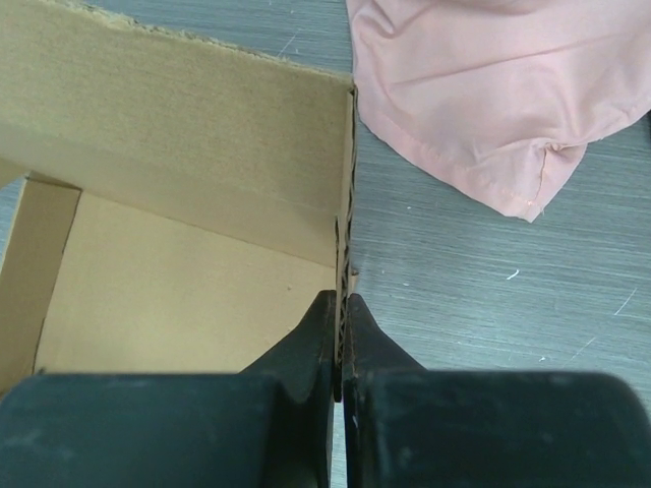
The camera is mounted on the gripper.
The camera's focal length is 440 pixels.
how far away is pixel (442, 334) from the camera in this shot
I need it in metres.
~0.36 metres
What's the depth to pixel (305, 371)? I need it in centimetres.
~8 centimetres
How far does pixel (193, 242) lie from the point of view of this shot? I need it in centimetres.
~38 centimetres
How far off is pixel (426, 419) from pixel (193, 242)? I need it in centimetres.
~37 centimetres
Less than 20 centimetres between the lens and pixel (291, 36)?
no
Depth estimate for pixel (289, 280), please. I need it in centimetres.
~37 centimetres
